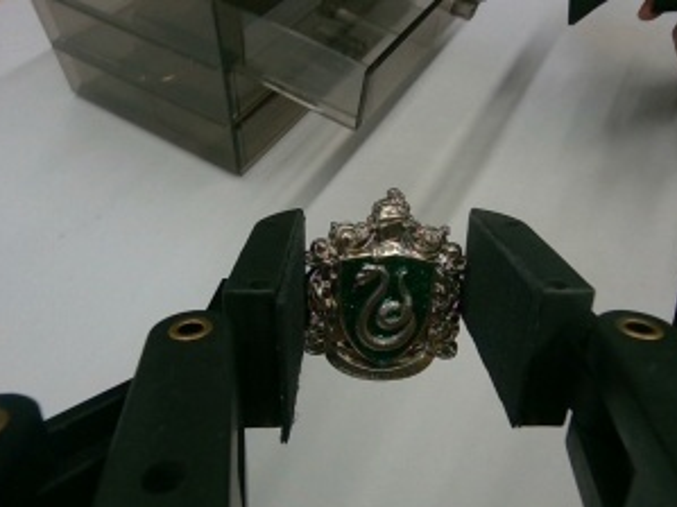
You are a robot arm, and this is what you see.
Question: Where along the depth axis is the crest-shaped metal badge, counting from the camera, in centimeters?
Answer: 9.1 cm

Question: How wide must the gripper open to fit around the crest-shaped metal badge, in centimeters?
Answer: 3.0 cm

